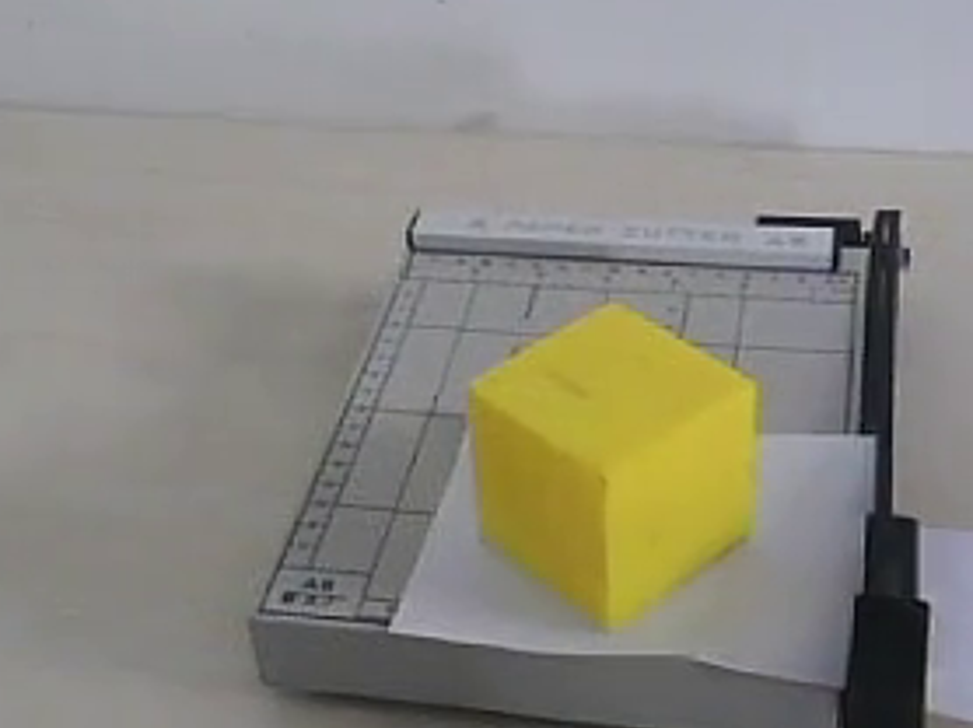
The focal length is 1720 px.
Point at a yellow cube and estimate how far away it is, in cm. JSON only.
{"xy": [617, 435], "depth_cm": 48.3}
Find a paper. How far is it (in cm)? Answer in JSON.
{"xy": [764, 610], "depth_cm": 51.0}
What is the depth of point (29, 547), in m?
0.61
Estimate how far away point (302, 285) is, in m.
0.73
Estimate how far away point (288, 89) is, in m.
0.84
